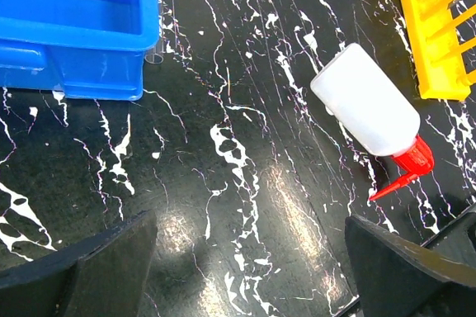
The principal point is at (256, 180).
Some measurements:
<question>How is the squeeze bottle positioned relative to the camera? Give its x, y, z in centimetres, where the axes are x right, y down, z forward.</question>
<answer>(8.8, -8.5, 29.1)</answer>
